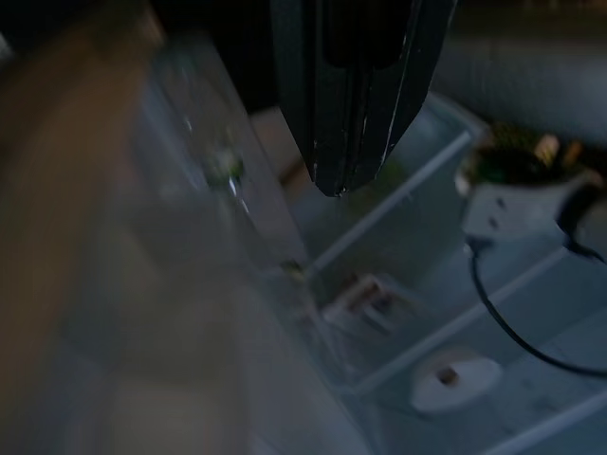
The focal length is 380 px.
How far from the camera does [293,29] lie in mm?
65

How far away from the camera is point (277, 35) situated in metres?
0.07

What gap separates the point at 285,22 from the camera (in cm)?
6.4

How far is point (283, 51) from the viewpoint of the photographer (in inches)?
2.66

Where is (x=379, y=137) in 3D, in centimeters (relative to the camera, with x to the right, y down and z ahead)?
(1.6, -2.1, 8.2)

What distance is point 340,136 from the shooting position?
0.08 metres

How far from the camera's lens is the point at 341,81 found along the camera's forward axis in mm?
69

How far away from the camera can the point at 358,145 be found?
0.272 feet

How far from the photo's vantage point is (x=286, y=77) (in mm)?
71

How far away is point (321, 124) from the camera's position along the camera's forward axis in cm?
7.7
